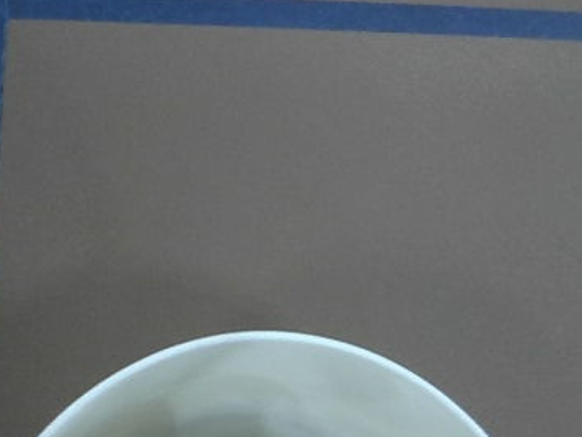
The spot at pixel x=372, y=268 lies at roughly 217 millimeters from the camera.
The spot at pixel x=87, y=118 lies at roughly 210 millimeters from the camera.
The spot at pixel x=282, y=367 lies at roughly 177 millimeters from the camera.
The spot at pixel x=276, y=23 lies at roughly 227 millimeters from the camera.
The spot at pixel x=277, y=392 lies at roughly 186 millimeters from the camera.
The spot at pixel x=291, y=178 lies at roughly 218 millimeters from the camera.
